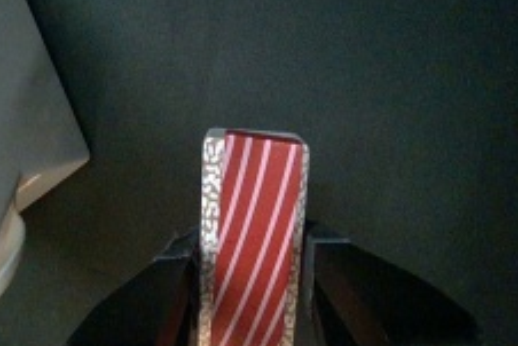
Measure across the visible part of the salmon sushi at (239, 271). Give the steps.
True size ≈ 3.3 cm
Opposite edges: (203, 270), (299, 275)
Size in the image = √((299 − 203)² + (275 − 270)²) = 96 px
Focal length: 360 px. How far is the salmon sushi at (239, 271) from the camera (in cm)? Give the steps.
Distance = focal length × true size / size in the image = 360 × 3.3 / 96 = 12.4 cm
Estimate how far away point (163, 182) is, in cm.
20.6
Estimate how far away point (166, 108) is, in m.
0.200
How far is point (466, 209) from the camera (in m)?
0.198
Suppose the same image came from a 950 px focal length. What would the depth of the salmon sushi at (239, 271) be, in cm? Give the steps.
Distance = focal length × true size / size in the image = 950 × 3.3 / 96 = 32.7 cm
